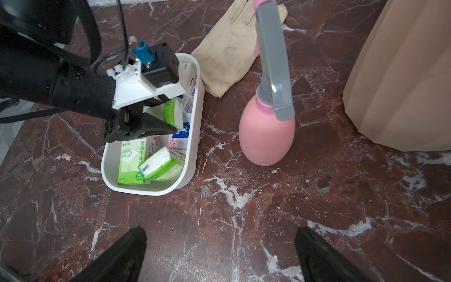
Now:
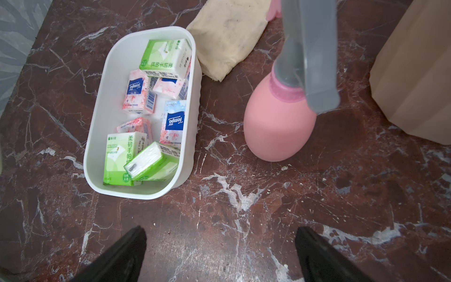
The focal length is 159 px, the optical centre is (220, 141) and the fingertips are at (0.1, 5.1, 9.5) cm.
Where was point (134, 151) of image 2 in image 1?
[145, 155]
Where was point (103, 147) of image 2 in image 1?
[118, 152]
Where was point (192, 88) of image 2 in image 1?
[197, 102]
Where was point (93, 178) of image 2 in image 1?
[109, 178]
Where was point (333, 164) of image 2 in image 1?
[315, 168]
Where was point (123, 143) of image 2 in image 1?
[136, 147]
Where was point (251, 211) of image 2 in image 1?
[246, 209]
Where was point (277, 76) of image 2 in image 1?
[259, 96]
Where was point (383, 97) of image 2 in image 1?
[352, 111]
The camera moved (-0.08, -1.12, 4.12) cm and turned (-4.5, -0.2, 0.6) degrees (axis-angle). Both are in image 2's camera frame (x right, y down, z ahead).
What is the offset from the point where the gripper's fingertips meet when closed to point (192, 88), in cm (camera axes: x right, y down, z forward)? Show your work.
Match in image 1: (197, 102)
Lens distortion: small
Corrected for the turn = (197, 102) rotated by (4.5, 0.2, -0.6) degrees = (197, 89)
Disparity in x = 197 − 192 = 5 px, too small to triangulate
Depth by eye ≈ 22.7 cm
Right of the camera ≈ -4.0 cm
Down from the camera ≈ -7.2 cm
From the fingertips = (right, down, depth) − fingertips = (-4.0, -7.2, 22.7) − (0.1, 5.1, 9.5) = (-4.1, -12.3, 13.2) cm
Between the fingers? no
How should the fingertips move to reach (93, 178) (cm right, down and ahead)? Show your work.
Match in image 1: (109, 178)
Lens distortion: small
Corrected for the turn = (109, 178) rotated by (4.5, 0.2, -0.6) degrees = (112, 166)
Disparity in x = 112 − 93 = 19 px
Pixels from centre = 112 − 220 = -108 px
Depth = (focal length × move right − pixels from centre × move ahead) ÷ disparity = (159 × (-0.08) − (-108) × 4.12) ÷ 19 = (-12.72 − (-444.96)) ÷ 19 = 432.24 ÷ 19 = 22.7 cm
Right of the camera ≈ -18.2 cm
Down from the camera ≈ 4.9 cm
From the fingertips = (right, down, depth) − fingertips = (-18.2, 4.9, 22.7) − (0.1, 5.1, 9.5) = (-18.3, -0.2, 13.2) cm
Between the fingers? no
